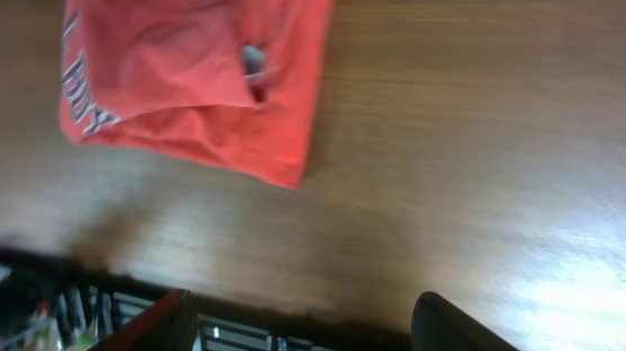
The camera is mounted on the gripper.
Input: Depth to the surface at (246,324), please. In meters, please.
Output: 0.389 metres.
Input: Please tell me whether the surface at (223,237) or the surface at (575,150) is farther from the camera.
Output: The farther one is the surface at (223,237).
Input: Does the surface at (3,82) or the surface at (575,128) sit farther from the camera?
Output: The surface at (3,82) is further away.
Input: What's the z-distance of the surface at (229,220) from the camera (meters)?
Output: The camera is 0.377 metres from the surface at (229,220).
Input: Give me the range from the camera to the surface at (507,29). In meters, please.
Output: Maybe 0.260 metres.
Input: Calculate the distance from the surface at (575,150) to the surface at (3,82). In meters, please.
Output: My estimate is 0.582 metres.
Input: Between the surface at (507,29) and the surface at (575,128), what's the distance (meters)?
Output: 0.085 metres or so.
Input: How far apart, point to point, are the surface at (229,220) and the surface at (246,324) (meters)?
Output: That's roughly 0.114 metres.
